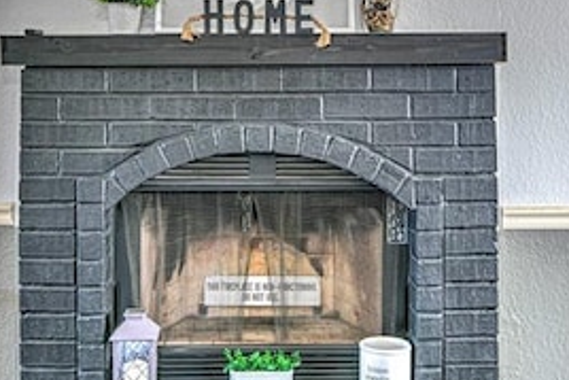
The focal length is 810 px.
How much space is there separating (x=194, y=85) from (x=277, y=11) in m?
0.31

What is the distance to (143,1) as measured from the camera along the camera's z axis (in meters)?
2.21

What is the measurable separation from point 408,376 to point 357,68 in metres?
0.88

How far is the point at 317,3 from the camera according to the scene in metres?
2.34

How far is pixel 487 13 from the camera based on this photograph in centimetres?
238

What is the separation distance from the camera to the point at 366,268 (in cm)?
245

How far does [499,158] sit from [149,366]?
3.90 feet

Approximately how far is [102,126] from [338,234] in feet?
2.50

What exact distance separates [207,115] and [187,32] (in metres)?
0.24

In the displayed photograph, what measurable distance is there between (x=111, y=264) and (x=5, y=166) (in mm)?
432

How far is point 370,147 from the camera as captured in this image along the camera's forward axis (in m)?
2.29

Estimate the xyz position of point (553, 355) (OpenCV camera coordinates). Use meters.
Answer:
(0.81, 0.49, 2.49)

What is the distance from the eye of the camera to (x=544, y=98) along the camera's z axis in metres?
2.42

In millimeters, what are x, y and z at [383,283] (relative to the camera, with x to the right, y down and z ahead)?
(294, 274, 2449)

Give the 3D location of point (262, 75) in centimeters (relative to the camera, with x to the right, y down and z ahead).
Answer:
(-6, -33, 227)

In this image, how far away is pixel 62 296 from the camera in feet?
7.58

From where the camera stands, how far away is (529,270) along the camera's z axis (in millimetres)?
2460

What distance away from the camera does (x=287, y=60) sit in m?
2.23
